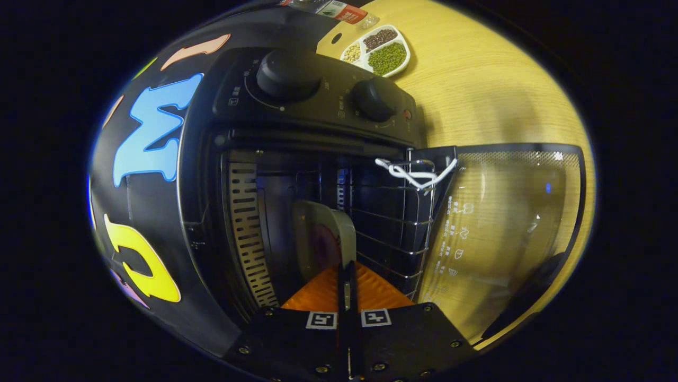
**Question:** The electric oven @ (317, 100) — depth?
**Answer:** Roughly 79 millimeters.

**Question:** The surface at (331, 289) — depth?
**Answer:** Roughly 94 millimeters.

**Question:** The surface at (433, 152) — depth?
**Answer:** Roughly 109 millimeters.

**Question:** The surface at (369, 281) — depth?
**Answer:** Roughly 103 millimeters.

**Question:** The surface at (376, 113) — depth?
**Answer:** Roughly 95 millimeters.

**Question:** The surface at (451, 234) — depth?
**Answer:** Roughly 133 millimeters.

